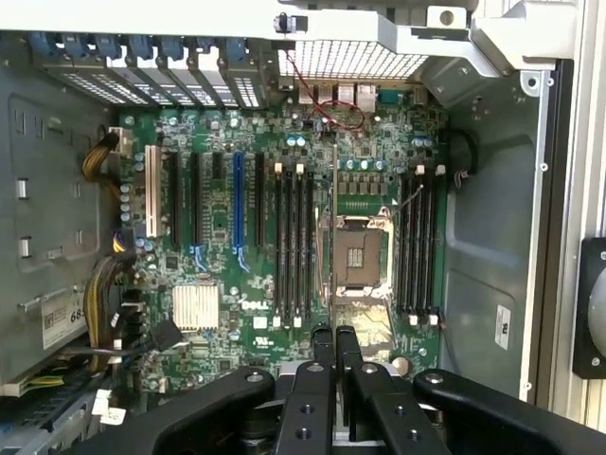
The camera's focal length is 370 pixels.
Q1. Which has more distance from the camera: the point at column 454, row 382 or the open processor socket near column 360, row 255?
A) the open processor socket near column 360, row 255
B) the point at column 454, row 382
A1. A

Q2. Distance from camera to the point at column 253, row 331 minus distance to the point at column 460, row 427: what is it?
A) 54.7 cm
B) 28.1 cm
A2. B

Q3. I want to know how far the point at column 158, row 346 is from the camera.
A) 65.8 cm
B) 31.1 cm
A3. B

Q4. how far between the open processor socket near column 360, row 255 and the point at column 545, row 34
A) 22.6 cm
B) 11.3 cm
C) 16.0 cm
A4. A

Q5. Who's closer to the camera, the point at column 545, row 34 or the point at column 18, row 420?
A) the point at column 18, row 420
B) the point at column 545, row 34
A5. B

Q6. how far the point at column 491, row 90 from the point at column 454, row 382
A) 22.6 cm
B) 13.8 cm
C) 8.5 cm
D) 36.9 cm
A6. A

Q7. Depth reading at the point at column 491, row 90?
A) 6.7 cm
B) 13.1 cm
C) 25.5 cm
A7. C

